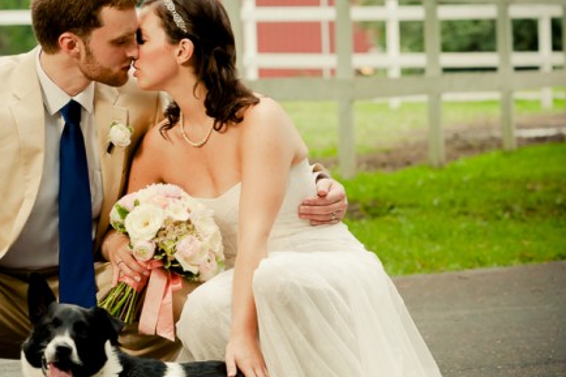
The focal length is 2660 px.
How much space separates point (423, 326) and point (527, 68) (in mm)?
43727

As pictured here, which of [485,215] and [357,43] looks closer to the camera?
[485,215]

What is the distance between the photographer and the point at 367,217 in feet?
74.2

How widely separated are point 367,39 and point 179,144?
5430cm

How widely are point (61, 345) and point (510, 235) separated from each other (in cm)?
1351

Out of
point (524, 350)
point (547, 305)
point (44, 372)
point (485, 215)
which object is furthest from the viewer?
point (485, 215)

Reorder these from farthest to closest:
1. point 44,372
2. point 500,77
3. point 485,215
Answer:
point 500,77
point 485,215
point 44,372

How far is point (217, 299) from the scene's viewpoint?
381 inches

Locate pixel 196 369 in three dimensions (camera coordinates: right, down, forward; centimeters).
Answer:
(-30, 62, 911)

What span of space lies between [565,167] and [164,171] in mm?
19696

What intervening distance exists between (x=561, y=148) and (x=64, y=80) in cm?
2420

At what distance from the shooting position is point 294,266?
944cm

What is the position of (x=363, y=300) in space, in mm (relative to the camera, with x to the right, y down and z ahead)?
(289, 405, 9617)

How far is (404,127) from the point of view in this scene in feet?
136

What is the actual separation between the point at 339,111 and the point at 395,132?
13.5m

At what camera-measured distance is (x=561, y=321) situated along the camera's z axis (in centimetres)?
1510

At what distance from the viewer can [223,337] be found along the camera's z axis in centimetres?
970

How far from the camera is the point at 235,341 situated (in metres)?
9.27

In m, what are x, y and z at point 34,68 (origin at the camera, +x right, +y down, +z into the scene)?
(-0.96, -0.47, 10.31)

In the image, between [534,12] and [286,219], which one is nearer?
[286,219]

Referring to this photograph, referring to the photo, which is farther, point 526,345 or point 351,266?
point 526,345

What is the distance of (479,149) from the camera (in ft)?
115

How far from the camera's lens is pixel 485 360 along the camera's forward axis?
13.0 m
